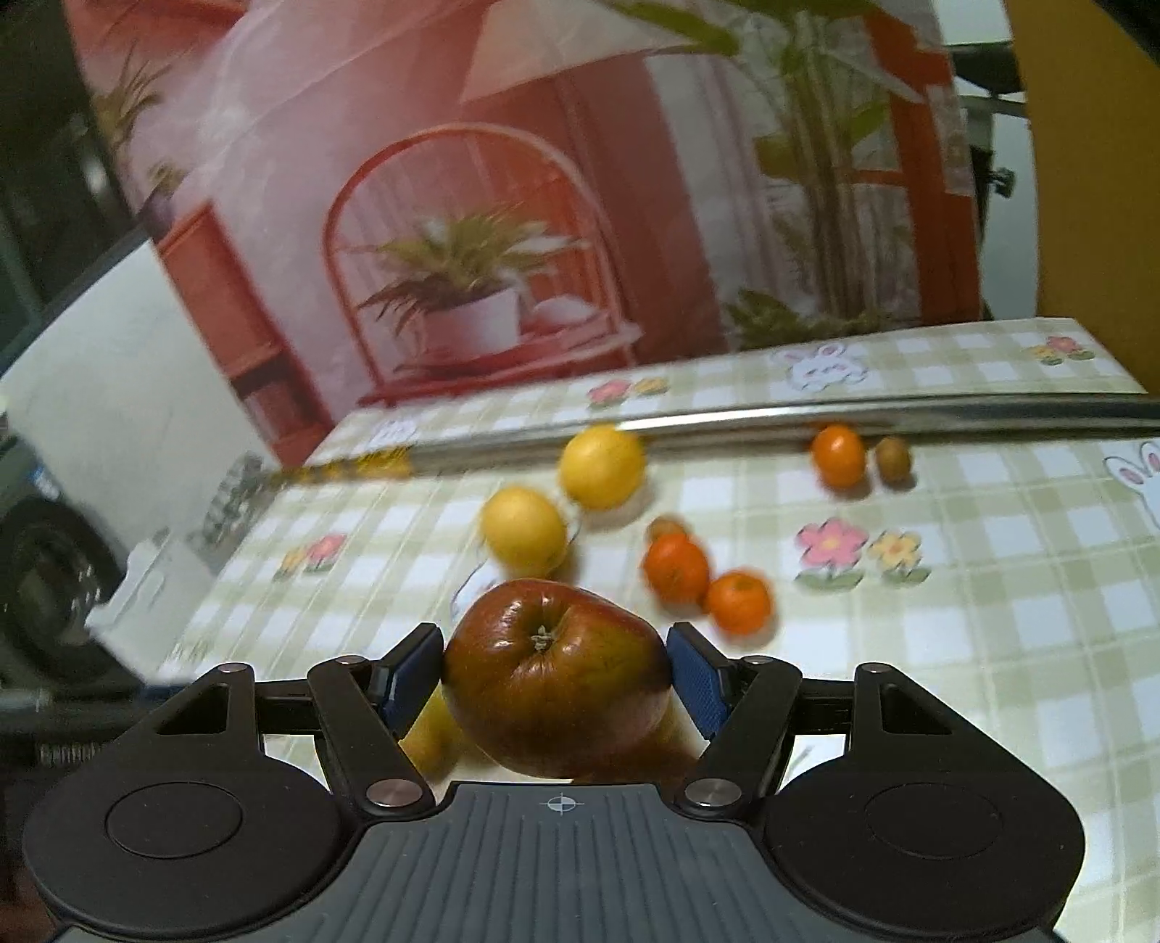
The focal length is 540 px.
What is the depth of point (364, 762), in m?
0.063
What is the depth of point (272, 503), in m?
0.590
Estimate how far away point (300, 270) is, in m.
0.709
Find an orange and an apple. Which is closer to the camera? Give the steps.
Orange: pixel (739, 600), depth ~ 25.6 cm
Apple: pixel (557, 679), depth ~ 11.6 cm
Comparison: 11.6 < 25.6
Closer: apple
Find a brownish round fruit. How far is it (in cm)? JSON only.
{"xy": [892, 453], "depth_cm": 29.0}
